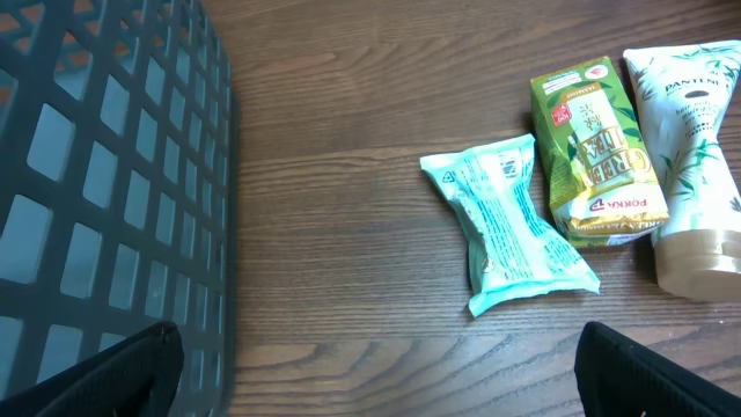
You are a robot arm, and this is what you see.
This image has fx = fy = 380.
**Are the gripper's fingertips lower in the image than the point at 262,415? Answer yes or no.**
no

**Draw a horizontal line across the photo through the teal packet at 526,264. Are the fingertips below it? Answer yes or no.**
yes

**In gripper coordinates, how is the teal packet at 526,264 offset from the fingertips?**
right: 3.9 inches, down: 2.5 inches, forward: 5.0 inches

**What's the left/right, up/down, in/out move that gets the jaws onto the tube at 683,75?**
right: 9.0 inches, up: 1.6 inches, forward: 8.5 inches

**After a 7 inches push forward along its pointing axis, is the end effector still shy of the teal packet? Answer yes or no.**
no

